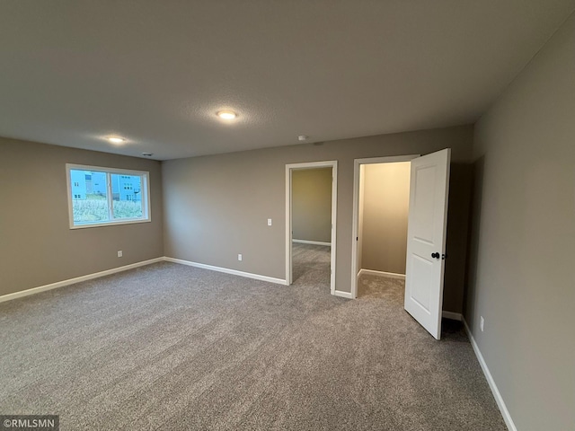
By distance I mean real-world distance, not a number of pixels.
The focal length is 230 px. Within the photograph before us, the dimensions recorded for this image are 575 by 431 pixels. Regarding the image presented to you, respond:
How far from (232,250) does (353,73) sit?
393 centimetres

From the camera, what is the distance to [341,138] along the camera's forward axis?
11.5ft

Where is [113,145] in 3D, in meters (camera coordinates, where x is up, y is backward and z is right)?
(1.20, -4.00, -2.99)

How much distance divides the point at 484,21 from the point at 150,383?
3.30m

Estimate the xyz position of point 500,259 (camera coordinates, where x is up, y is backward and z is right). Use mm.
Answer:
(-351, -1874, 1721)

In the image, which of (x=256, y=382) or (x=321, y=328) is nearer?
(x=256, y=382)

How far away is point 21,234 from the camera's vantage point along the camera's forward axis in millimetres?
3648

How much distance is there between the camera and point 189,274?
4.74 metres

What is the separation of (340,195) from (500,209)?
6.49 feet

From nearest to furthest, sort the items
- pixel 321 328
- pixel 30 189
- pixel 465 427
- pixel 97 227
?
pixel 465 427 < pixel 321 328 < pixel 30 189 < pixel 97 227

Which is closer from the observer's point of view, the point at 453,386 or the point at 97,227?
the point at 453,386

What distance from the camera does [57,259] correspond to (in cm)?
405

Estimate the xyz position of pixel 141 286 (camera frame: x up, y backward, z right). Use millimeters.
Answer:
(-1250, -4066, -2555)

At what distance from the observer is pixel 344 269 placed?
367 cm

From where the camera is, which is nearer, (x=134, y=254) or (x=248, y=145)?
(x=248, y=145)

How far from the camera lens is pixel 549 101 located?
1310mm

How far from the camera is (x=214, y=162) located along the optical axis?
481cm

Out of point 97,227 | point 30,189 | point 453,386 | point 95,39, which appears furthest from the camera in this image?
point 97,227

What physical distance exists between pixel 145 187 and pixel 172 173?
66 centimetres

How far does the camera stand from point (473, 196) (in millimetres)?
2689

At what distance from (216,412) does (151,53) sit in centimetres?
246

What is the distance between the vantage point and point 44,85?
1.83 meters

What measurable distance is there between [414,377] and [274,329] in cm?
146
